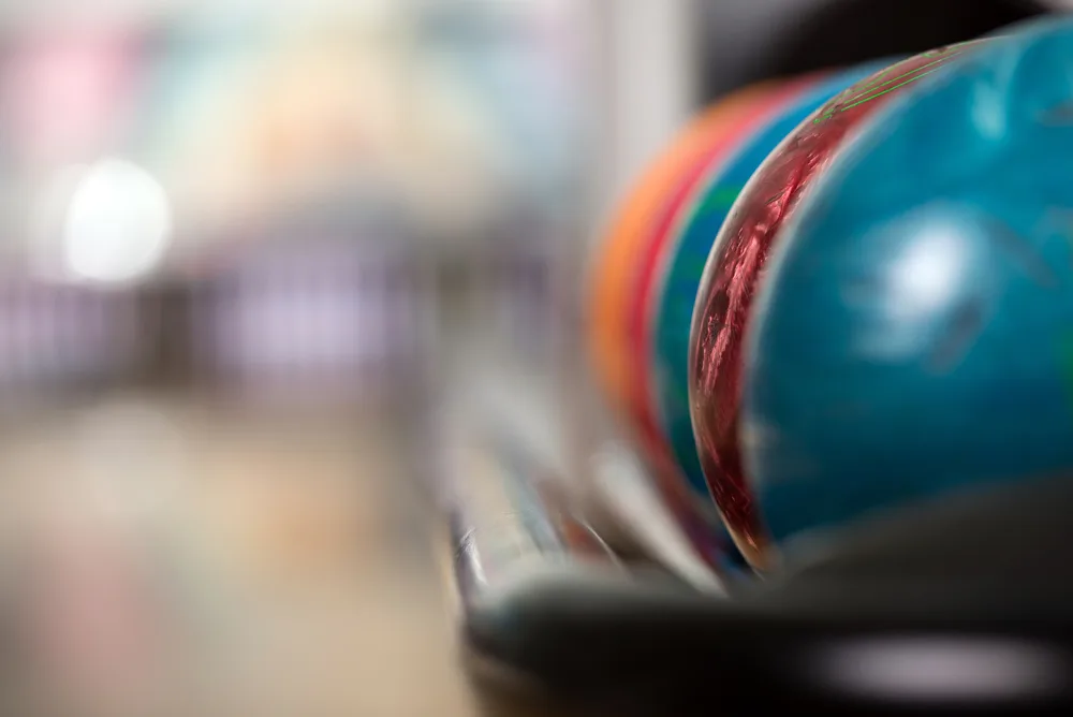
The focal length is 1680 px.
Camera-to-bowling ball at x=749, y=262 range? In cm, please. Tell me briefly.
Estimated at 63 cm.
How far away from the viewer does pixel x=777, y=374 sit? In cm, please. Tell me briefly.
About 61 cm from the camera.
Need depth of pixel x=803, y=360 from the camera. In cm, please. Answer in a sentence.
The camera is 61 cm from pixel x=803, y=360.
please estimate depth for pixel x=824, y=541
In cm, please. Answer in a sentence.
Pixel x=824, y=541 sits about 61 cm away.
From this vantage point, how far off is pixel x=1054, y=301? In cm, please. Answer in a sentence.
It's roughly 58 cm from the lens.
